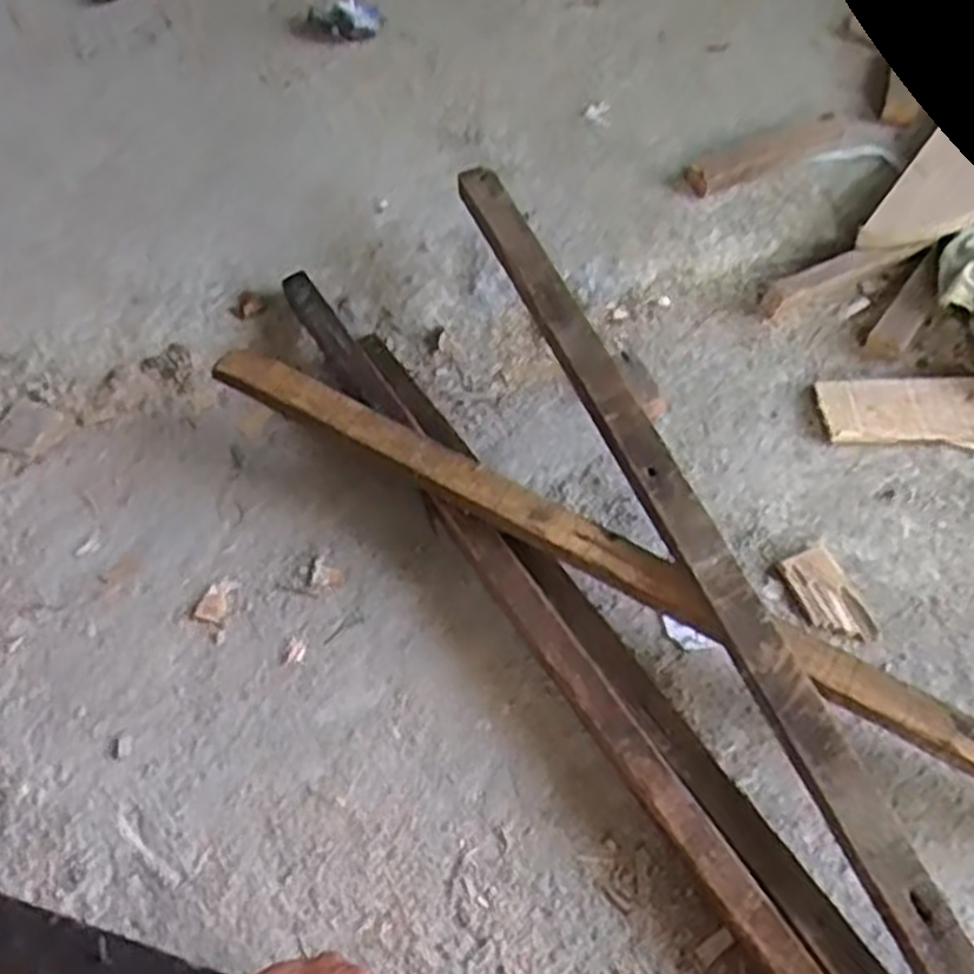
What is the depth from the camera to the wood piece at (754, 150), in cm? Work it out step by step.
Opposite edges: (685, 182), (846, 122)
True size parallel to the image plane ≈ 17.2 cm
Size in the image = sqrt((846 - 685)^2 + (182 - 122)^2) = 172 px
Focal length ≈ 910 px
Depth = focal length * true size / size in the image = 910 * 17.2 / 172 = 91.0 cm
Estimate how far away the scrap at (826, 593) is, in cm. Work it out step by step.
Opposite edges: (810, 547), (867, 642)
True size parallel to the image plane ≈ 8.1 cm
Size in the image = sqrt((867 - 810)^2 + (642 - 547)^2) = 111 px
Depth = focal length * true size / size in the image = 910 * 8.1 / 111 = 66.4 cm
